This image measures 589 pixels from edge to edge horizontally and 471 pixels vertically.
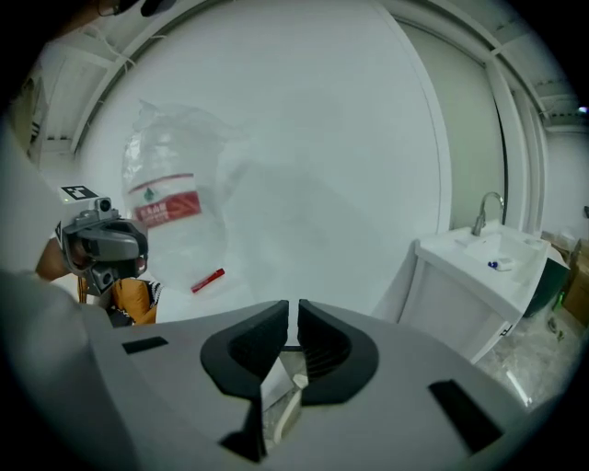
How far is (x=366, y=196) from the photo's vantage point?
1.744 feet

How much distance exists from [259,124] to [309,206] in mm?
403

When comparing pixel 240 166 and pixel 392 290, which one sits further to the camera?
pixel 392 290

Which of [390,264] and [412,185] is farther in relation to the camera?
[390,264]

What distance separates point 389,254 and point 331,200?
0.391 meters

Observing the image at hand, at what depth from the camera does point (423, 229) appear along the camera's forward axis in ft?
1.800

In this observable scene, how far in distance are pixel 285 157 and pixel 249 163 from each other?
15.0cm

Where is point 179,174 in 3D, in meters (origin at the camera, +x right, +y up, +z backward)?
(-0.270, 0.133, -0.252)

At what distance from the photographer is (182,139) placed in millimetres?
230

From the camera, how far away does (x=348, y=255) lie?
0.601 metres

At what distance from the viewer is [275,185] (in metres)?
0.542

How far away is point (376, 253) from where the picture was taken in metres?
0.595

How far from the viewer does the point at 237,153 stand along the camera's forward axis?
511 millimetres

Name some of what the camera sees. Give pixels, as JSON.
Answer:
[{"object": "bin", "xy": [289, 418]}]

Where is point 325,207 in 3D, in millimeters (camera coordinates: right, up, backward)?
(117, 100, -555)

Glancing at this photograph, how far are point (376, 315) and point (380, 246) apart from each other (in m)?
0.449

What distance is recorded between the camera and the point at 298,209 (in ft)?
1.850
